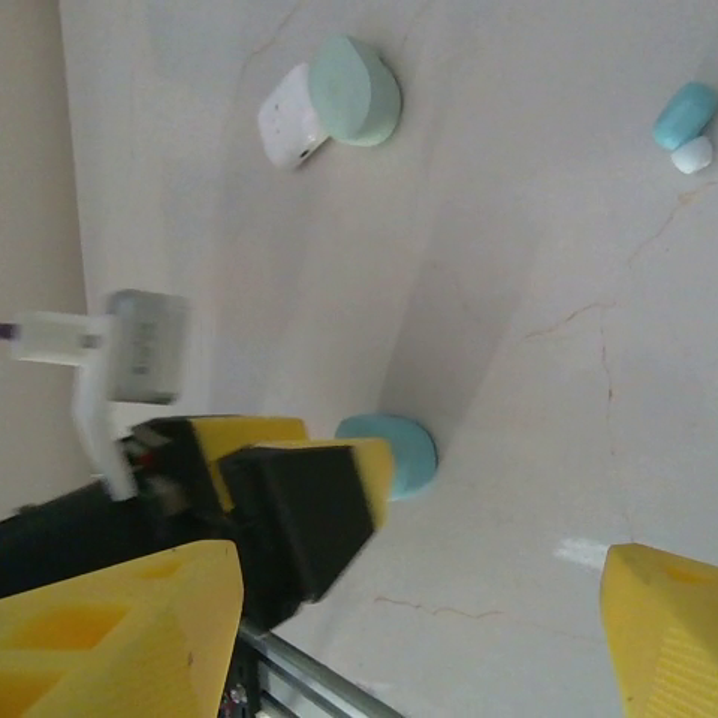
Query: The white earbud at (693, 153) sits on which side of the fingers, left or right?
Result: The side of the gripper that the white earbud at (693, 153) is on is the right.
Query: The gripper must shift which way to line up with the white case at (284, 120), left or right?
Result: With respect to the fingers, the white case at (284, 120) is located on the left.
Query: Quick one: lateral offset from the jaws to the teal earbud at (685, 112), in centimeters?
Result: Lining my fingers up with the teal earbud at (685, 112) takes a sideways move of 8.5 centimeters right.
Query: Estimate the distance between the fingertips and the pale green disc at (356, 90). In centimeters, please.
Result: Measured from the fingertips, the pale green disc at (356, 90) is 25.0 centimeters away.
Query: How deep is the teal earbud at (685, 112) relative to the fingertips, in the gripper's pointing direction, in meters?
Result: For the fingertips to be even with the teal earbud at (685, 112), the arm must advance 0.135 meters.
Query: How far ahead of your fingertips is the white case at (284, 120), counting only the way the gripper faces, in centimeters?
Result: In the pointing direction, the distance still to close between the jaws and the white case at (284, 120) is 29.0 centimeters.
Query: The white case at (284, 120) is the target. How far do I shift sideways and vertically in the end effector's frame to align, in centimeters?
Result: The in-plane displacement from the gripper axis to the white case at (284, 120) amounts to 7.7 centimeters left and 4.4 centimeters up.
